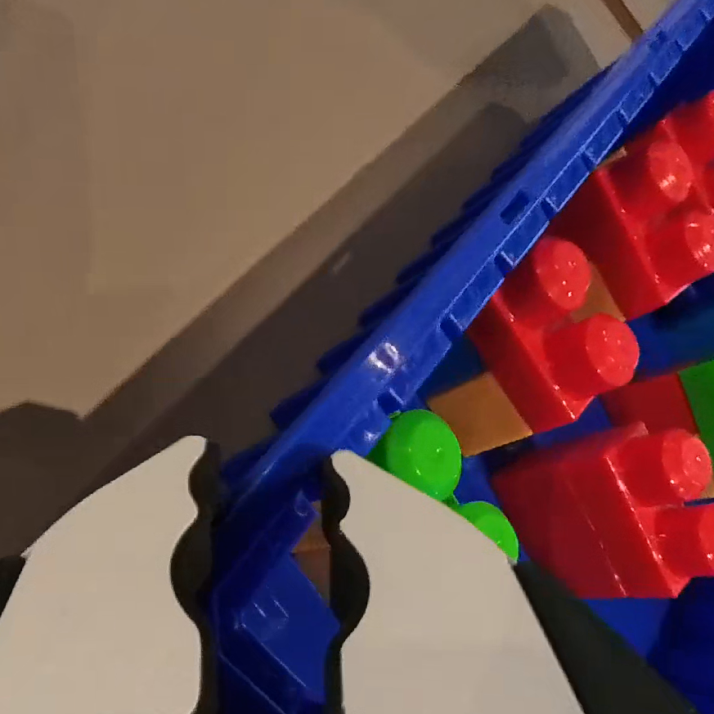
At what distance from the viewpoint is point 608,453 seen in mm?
250

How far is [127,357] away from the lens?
0.224m

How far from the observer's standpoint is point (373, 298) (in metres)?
0.300

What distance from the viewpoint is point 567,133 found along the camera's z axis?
22.3 centimetres

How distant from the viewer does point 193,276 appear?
251 mm

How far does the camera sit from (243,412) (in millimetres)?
244

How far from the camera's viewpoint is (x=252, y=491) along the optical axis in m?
0.131

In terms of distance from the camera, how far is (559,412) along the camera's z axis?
0.233 m
